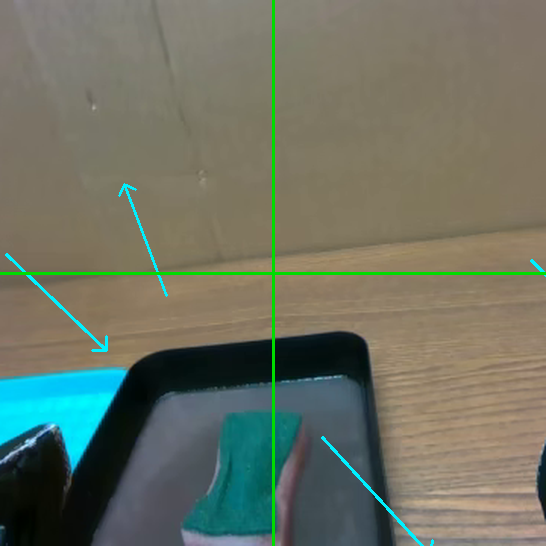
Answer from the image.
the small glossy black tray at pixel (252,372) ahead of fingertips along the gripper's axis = 10.2 in
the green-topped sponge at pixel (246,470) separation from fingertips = 8.5 in
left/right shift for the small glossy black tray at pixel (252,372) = 1.6 in to the left
